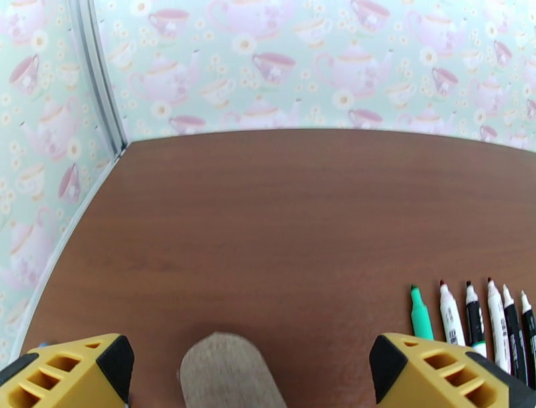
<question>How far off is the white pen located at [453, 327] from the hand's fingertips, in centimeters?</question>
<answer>18</answer>
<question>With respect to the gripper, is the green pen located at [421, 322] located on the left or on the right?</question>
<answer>right</answer>
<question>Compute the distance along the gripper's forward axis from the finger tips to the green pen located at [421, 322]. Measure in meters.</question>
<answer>0.06</answer>
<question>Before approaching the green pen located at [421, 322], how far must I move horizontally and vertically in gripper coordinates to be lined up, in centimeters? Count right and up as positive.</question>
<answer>(13, -7)</answer>
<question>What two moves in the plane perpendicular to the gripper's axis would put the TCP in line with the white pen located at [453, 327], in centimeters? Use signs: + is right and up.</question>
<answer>(16, -7)</answer>
